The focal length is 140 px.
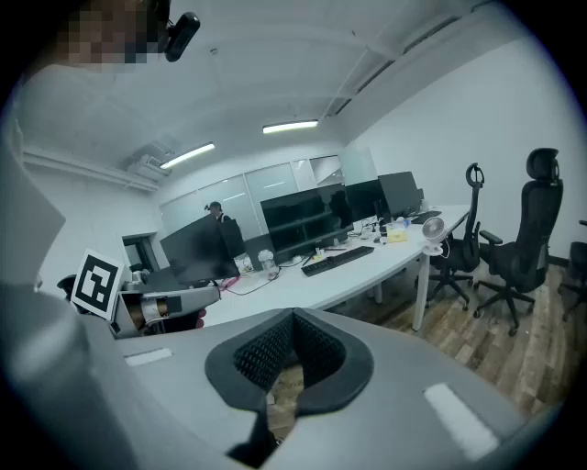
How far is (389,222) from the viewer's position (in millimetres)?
1211

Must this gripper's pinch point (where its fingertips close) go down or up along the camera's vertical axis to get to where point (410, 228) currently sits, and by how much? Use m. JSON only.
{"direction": "up", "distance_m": 0.123}

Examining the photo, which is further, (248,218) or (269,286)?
(248,218)

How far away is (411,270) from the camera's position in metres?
1.483

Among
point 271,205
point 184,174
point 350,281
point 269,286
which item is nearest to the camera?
point 350,281

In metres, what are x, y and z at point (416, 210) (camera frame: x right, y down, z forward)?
(1.315, -0.281, 1.183)

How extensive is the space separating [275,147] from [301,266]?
3316mm

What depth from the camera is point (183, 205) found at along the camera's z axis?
9.234ft

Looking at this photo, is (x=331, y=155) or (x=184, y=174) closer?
(x=184, y=174)

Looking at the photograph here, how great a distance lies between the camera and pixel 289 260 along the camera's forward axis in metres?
1.051

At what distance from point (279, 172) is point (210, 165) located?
66.45 inches

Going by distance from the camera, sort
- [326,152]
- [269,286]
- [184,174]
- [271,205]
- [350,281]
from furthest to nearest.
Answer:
[326,152]
[184,174]
[271,205]
[269,286]
[350,281]

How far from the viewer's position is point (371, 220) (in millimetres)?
1498

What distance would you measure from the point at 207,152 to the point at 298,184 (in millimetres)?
2388

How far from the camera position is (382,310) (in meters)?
1.113

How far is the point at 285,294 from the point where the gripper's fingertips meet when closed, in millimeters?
550

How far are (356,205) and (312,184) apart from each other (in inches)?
93.31

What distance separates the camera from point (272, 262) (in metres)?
0.810

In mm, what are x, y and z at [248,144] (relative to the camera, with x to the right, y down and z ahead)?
(-1102, -2235, 2906)

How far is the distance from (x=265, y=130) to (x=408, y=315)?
11.801 ft

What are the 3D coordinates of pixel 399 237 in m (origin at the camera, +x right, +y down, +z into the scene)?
(0.668, 0.002, 0.754)

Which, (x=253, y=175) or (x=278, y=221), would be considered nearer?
(x=278, y=221)

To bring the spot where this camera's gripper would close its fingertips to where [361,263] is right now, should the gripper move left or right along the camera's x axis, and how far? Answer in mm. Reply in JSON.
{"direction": "right", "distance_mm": 359}

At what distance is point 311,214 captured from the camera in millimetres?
922

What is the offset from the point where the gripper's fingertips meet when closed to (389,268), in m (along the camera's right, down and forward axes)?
(0.436, 0.089, 0.437)

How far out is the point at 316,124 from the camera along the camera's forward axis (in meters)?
2.592

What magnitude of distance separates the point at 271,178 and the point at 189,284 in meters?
2.972
